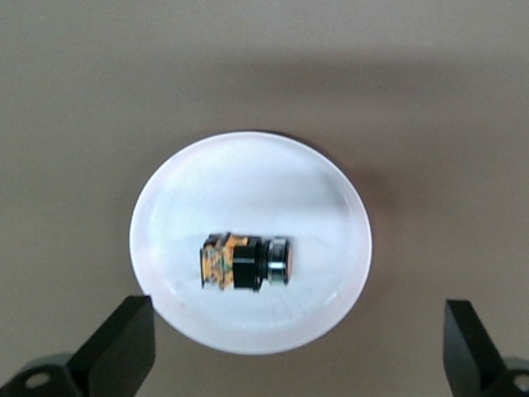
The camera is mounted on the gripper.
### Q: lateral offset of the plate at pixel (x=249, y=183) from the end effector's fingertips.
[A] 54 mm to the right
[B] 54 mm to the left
[B] 54 mm to the left

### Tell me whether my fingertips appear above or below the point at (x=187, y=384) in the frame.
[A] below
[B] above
[B] above

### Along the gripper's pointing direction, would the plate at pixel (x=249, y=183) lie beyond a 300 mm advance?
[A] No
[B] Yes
[A] No

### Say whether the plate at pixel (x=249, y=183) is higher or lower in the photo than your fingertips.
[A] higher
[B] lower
[A] higher

